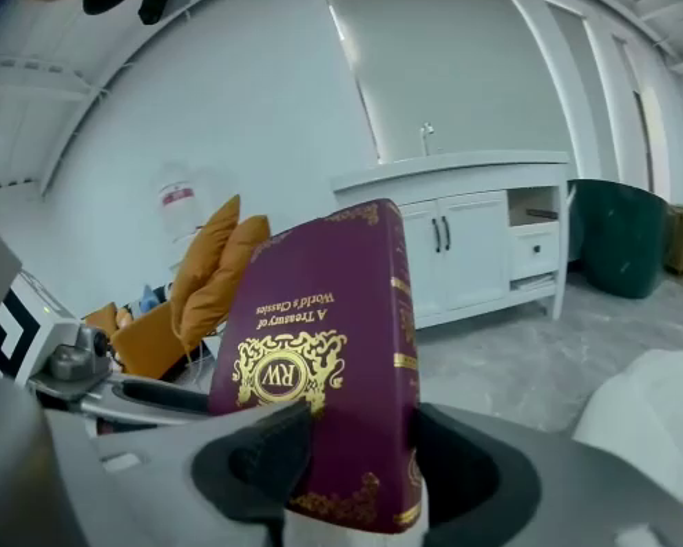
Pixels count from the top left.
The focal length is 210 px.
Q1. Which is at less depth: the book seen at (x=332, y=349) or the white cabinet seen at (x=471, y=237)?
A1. The book.

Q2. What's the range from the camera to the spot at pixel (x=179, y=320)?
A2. 74.1 centimeters.

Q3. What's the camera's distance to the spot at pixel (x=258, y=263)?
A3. 15.4 centimeters.

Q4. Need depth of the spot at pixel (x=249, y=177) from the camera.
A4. 117.4 centimeters.

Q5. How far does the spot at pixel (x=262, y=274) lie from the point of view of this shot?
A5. 14.7 centimeters.

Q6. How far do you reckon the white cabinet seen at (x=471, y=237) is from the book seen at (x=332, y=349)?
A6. 77.6 centimeters.

